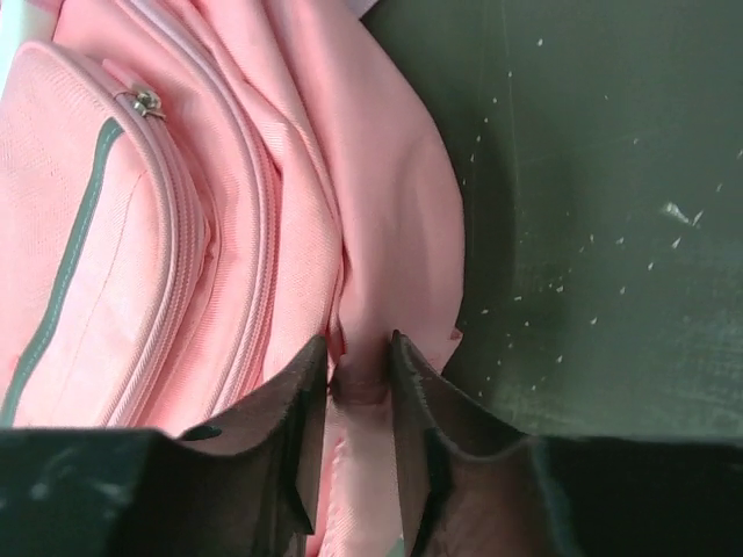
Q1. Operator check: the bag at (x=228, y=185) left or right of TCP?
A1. left

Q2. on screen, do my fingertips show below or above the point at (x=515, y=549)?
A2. above

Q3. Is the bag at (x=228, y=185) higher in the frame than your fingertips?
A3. yes

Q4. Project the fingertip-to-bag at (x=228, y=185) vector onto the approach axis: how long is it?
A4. 0.05 m

